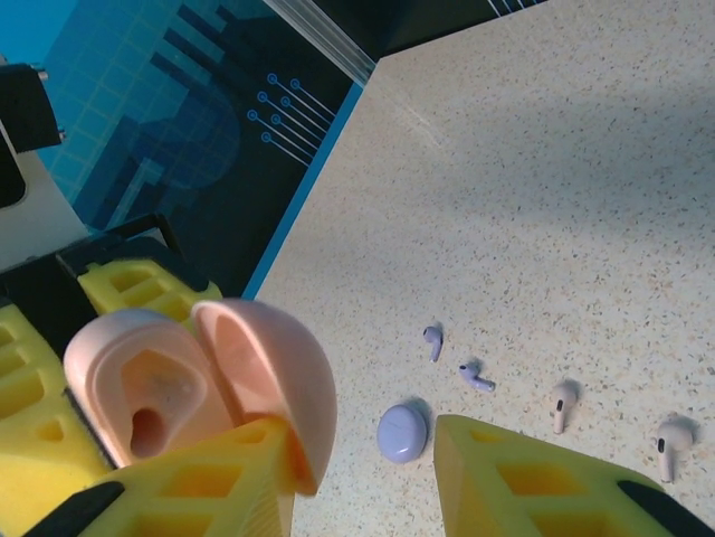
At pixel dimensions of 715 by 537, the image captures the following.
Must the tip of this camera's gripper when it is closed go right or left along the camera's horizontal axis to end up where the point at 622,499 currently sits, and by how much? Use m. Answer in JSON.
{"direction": "right", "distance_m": 0.034}

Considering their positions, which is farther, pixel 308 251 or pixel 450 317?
pixel 308 251

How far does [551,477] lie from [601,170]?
35.7 cm

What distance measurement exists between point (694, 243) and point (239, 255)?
677 millimetres

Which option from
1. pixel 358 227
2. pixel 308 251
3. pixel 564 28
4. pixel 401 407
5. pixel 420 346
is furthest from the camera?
pixel 308 251

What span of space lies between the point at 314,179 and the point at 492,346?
0.518 meters

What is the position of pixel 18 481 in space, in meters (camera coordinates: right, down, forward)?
(-0.066, 0.040, 0.083)

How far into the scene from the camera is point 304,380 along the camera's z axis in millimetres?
83

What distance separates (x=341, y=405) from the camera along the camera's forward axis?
1.547 feet

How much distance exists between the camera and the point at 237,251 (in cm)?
79.8

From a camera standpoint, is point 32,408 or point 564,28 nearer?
point 32,408

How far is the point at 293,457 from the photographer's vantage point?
0.283 feet

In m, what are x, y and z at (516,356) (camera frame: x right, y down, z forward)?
(0.125, 0.066, 0.347)

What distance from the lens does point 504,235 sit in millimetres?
406

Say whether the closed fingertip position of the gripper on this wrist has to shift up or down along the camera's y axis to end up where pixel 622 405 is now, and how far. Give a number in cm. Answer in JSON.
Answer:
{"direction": "down", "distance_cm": 5.0}

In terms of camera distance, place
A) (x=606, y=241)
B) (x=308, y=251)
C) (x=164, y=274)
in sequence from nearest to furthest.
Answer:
(x=164, y=274) → (x=606, y=241) → (x=308, y=251)

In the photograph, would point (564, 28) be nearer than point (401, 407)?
No

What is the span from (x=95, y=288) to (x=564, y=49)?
19.56 inches

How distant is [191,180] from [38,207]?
0.625m

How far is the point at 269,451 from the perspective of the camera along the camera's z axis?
7.3 centimetres

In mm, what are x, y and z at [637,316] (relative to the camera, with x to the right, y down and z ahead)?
(189, 29, 294)

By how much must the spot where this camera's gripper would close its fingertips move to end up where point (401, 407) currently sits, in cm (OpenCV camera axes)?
(3.6, 8.5, 29.6)

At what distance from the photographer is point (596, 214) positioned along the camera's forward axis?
0.347 metres

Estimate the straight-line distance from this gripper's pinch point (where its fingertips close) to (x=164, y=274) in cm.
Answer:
7.5

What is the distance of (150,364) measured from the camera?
80 millimetres

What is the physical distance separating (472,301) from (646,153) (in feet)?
0.594

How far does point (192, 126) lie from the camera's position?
0.713m
